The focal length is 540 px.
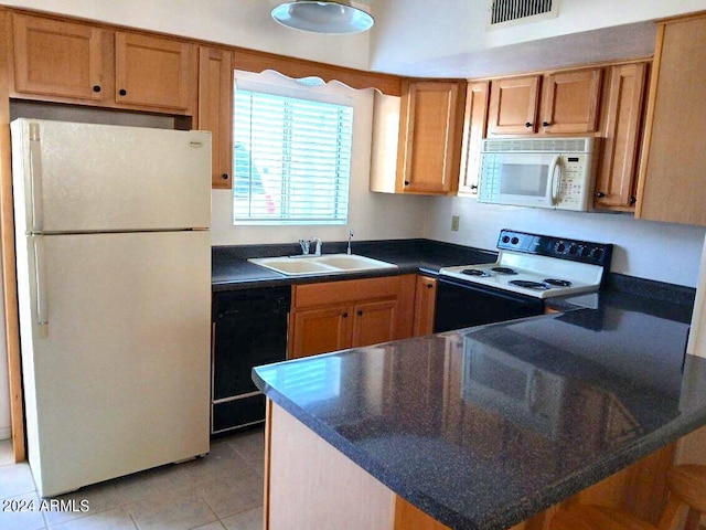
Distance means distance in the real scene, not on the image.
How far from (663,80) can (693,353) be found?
117cm

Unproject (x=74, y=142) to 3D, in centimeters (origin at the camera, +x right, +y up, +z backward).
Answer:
(-112, 49, -218)

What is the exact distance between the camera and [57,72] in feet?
8.12

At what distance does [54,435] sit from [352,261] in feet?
6.87

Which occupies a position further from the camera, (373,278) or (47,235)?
(373,278)

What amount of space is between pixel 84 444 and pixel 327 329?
54.6 inches

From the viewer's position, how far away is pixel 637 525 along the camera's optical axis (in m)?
1.45

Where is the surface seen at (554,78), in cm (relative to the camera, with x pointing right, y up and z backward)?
(112, 103, -303)

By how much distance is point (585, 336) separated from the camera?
2.05 meters

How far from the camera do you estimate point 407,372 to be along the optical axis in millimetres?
1583

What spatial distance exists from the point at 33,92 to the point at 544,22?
2.33m

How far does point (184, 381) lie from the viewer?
261 cm

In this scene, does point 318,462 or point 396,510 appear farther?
point 318,462

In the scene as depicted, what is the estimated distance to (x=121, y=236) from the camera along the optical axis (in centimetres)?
233

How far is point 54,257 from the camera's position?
7.19ft

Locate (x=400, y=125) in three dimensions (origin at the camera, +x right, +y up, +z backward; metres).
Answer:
(0.33, 0.95, -3.70)

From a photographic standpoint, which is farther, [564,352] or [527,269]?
[527,269]

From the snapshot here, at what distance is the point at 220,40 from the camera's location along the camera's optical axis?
2873 millimetres

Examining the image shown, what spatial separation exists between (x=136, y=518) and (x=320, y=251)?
201cm

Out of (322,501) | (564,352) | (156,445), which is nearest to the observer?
(322,501)

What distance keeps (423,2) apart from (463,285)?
1.64 meters

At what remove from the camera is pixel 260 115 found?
3.42 metres

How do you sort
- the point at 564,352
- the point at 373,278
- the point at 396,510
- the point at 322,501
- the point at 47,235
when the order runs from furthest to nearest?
the point at 373,278, the point at 47,235, the point at 564,352, the point at 322,501, the point at 396,510
